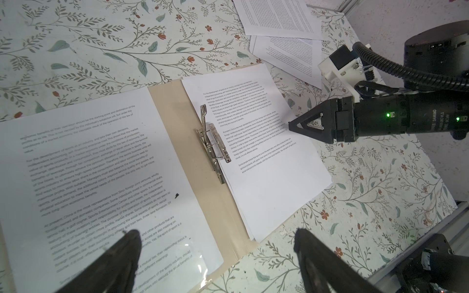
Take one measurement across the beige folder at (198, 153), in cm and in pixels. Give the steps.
Actual size: about 31.0 cm
Endpoints: (176, 80), (232, 264)
Apparent size = sqrt((232 - 176)^2 + (264 - 80)^2) = 192 px
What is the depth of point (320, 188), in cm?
33.8
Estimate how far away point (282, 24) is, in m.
0.494
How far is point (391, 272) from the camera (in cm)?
32.3
